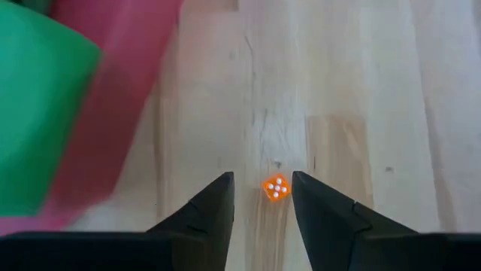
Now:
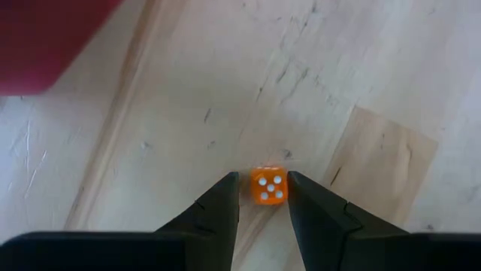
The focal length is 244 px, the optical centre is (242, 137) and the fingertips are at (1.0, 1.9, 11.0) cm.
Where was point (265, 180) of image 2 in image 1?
[272, 184]
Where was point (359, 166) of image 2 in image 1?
[326, 151]
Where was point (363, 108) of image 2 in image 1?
[310, 115]
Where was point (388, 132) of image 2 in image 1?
[331, 122]
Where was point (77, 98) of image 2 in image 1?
[134, 190]
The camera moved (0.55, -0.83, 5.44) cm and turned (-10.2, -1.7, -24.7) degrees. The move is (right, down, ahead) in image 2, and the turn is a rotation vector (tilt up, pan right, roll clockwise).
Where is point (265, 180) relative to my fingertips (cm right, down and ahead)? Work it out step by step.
Same point in image 1: (272, 184)
Lens distortion: small
With the camera's turn undone = (272, 184) rotated by (10.2, 1.7, 24.7) degrees = (266, 151)
Parallax in y = 151 - 180 = -29 px
Pixels from centre = 151 - 137 = 14 px
Depth = (focal length * move down - pixels from centre * move ahead) / parallax = (244 * (-0.83) - 14 * 5.44) / (-29) = (-202.52 - 76.16) / (-29) = -278.68 / (-29) = 9.6 cm
Right of the camera = (x - centre x) * depth / focal length = (265 - 242) * 9.6 / 244 = 0.9 cm
Down from the camera = (y - centre y) * depth / focal length = (180 - 137) * 9.6 / 244 = 1.7 cm
Offset = (right, down, depth) - fingertips = (0.9, 1.7, 9.6) - (1.0, 1.9, 11.0) = (-0.1, -0.2, -1.4) cm
If I closed now, would that point be between the fingertips? yes
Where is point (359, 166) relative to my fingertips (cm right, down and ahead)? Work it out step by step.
Same point in image 1: (326, 151)
Lens distortion: small
With the camera's turn undone = (326, 151) rotated by (10.2, 1.7, 24.7) degrees = (329, 144)
Parallax in x = 329 - 359 = -30 px
Pixels from centre = 329 - 242 = 87 px
Depth = (focal length * move right - pixels from centre * move ahead) / parallax = (244 * 0.55 - 87 * 5.44) / (-30) = (134.2 - 473.28) / (-30) = -339.08 / (-30) = 11.3 cm
Right of the camera = (x - centre x) * depth / focal length = (359 - 242) * 11.3 / 244 = 5.4 cm
Down from the camera = (y - centre y) * depth / focal length = (166 - 137) * 11.3 / 244 = 1.3 cm
Offset = (right, down, depth) - fingertips = (5.4, 1.3, 11.3) - (1.0, 1.9, 11.0) = (4.4, -0.6, 0.3) cm
If I closed now, would that point be between the fingertips? maybe
